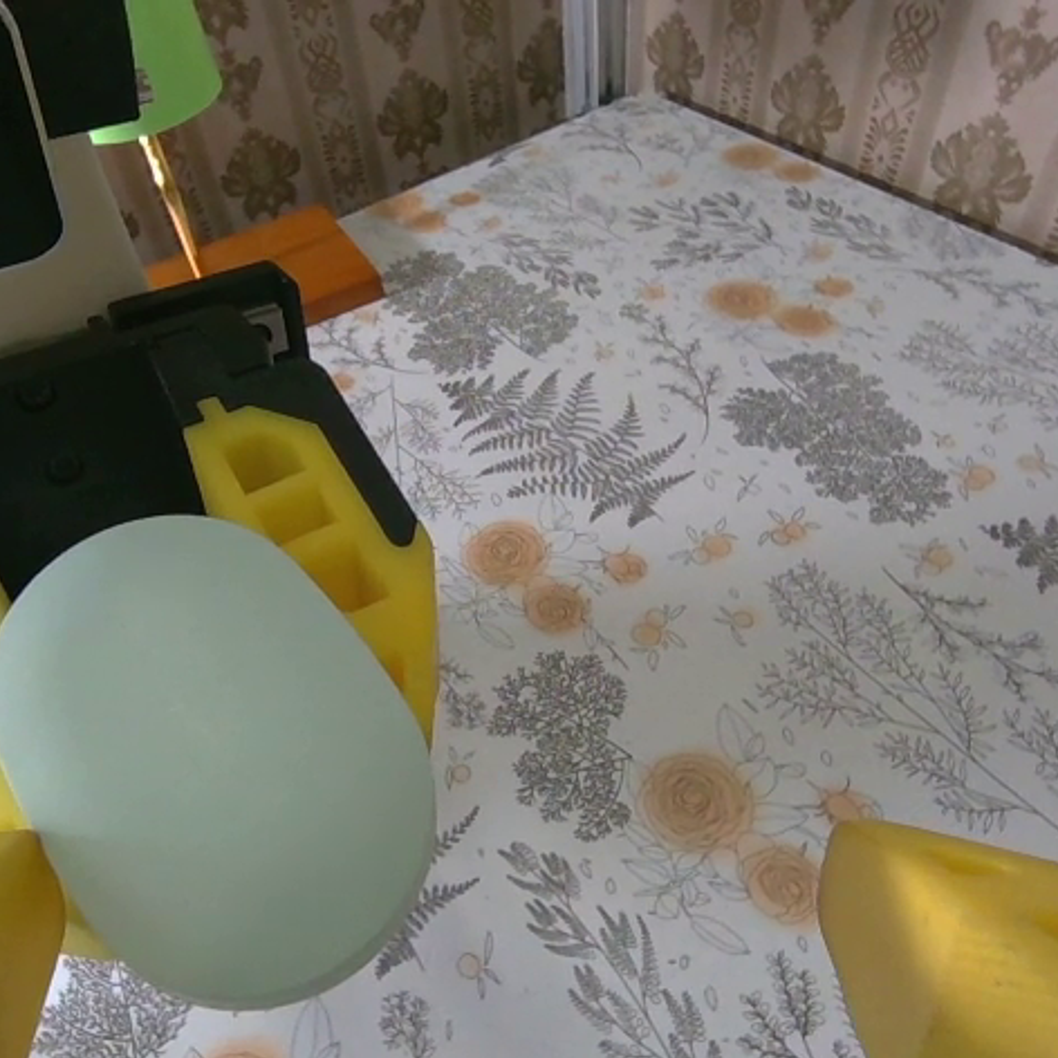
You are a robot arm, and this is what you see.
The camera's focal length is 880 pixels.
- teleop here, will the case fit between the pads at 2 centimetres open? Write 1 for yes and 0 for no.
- 0
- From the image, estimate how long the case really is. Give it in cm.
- 5.8 centimetres or so.
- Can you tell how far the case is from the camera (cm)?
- The depth is 9.0 centimetres.
